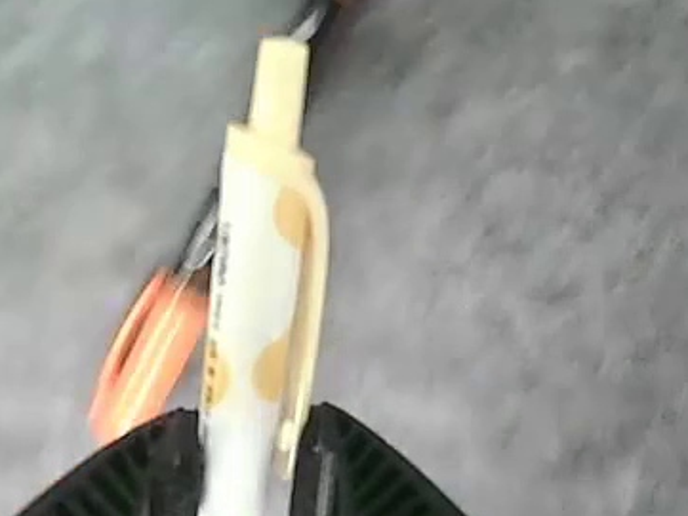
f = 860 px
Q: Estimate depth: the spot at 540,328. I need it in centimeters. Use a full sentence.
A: Relative to the camera, the spot at 540,328 sits at a depth of 18.9 cm.
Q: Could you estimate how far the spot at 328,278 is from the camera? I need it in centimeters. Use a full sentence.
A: Measured from the camera, the spot at 328,278 is 18.6 cm away.
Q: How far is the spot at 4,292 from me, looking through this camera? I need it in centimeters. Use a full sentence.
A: The distance from the camera to the spot at 4,292 is 18.9 cm.
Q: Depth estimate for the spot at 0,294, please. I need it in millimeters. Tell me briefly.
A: The spot at 0,294 sits 189 mm from the camera.
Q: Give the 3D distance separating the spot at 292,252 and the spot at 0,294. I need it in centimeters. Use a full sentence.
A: The direct distance between the spot at 292,252 and the spot at 0,294 works out to 9.3 cm.
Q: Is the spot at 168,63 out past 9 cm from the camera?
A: Yes
